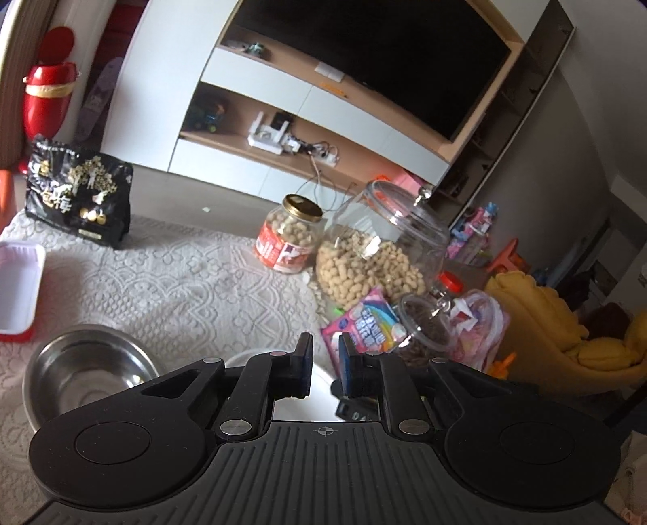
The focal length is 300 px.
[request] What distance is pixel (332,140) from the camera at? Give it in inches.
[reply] It's 79.4 inches away.
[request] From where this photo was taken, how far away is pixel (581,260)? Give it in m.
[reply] About 4.245 metres from the camera.
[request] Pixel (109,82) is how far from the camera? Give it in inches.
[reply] Somewhere near 46.6 inches.
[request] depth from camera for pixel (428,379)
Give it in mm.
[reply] Approximately 90 millimetres.
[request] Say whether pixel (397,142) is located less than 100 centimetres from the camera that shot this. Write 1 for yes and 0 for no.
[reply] 0
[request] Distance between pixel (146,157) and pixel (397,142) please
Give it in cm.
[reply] That's roughly 154.3 centimetres.
